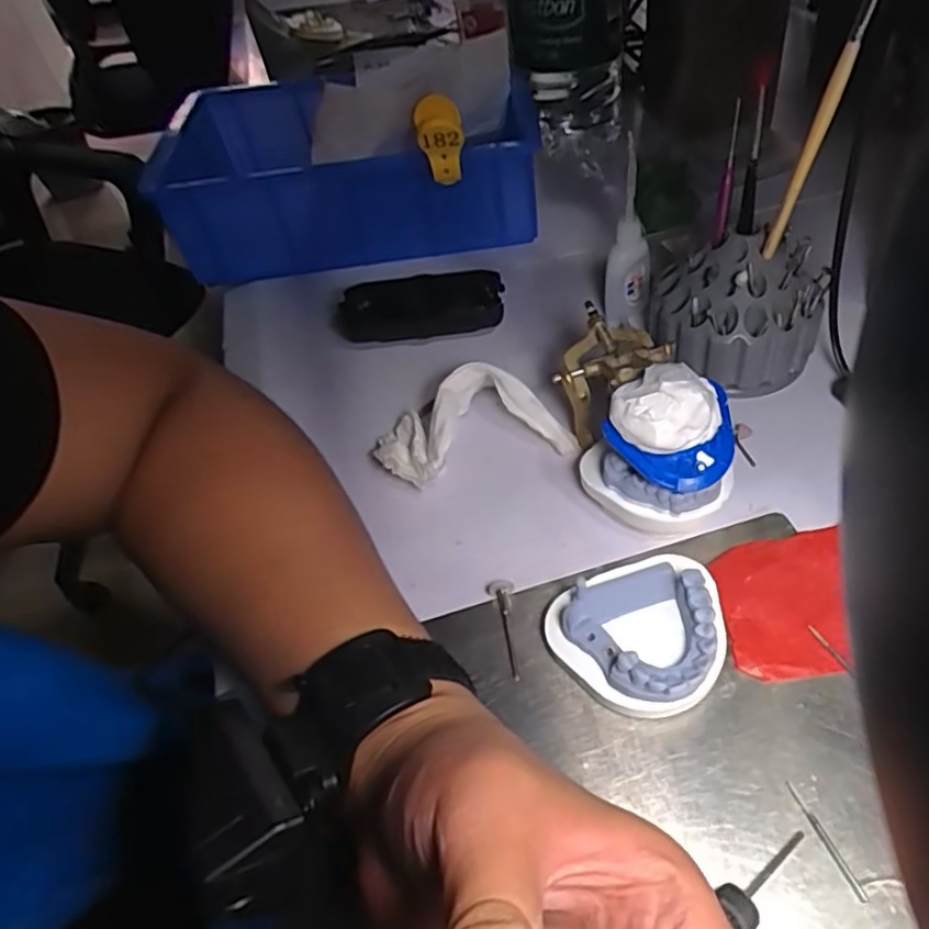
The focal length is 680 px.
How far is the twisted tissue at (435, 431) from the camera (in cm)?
40.2
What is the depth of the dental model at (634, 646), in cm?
30.4
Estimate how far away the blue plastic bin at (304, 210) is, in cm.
58.6
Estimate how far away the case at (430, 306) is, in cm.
49.6
